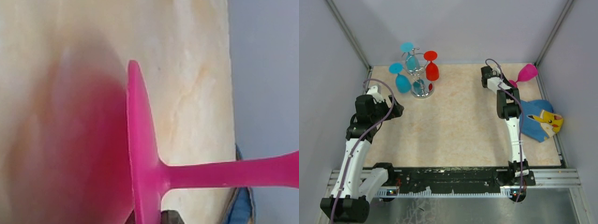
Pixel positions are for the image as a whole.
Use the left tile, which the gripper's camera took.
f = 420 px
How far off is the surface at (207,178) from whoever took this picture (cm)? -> 13.9
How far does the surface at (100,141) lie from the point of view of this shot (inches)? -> 5.5
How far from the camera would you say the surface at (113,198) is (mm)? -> 148
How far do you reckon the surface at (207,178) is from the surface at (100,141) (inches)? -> 1.5
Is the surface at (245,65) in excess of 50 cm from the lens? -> no
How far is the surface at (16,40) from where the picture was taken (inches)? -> 4.1
